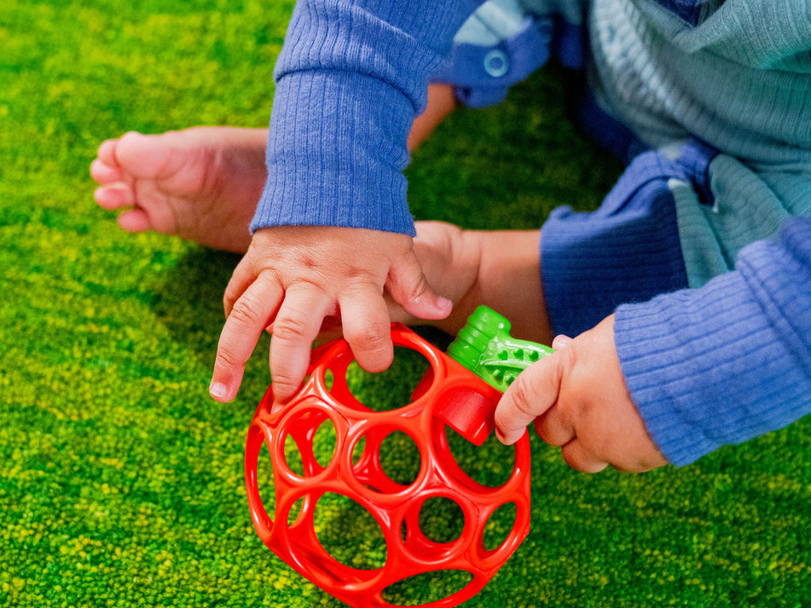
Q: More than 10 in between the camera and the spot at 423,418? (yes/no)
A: Yes.
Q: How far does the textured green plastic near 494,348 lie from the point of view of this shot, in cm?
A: 45.2
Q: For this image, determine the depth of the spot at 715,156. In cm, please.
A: 51.9
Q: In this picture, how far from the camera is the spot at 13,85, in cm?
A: 59.0
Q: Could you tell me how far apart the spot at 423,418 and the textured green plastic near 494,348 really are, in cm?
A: 4.1
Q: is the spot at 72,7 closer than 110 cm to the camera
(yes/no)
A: Yes.
